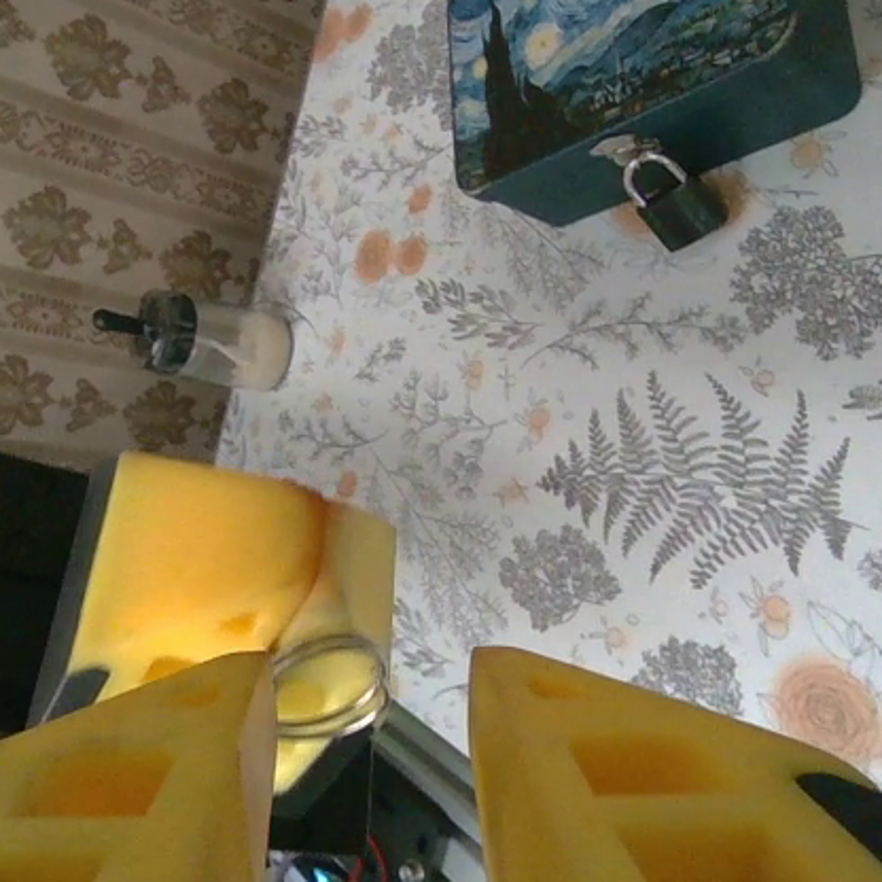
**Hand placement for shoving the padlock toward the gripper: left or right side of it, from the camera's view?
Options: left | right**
right

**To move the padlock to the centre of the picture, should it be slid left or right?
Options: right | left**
left

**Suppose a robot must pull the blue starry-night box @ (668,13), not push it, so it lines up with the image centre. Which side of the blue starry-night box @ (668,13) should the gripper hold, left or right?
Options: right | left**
left

